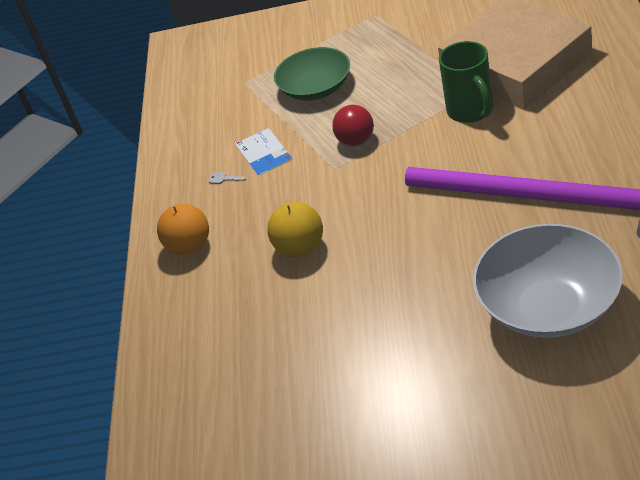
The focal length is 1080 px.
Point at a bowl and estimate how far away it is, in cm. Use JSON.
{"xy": [547, 279], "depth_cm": 123.5}
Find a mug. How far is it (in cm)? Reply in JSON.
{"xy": [467, 83], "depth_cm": 142.1}
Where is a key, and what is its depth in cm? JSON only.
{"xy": [222, 178], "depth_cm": 148.3}
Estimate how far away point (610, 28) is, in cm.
155.3
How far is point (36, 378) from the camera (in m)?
2.381
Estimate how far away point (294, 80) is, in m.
1.605
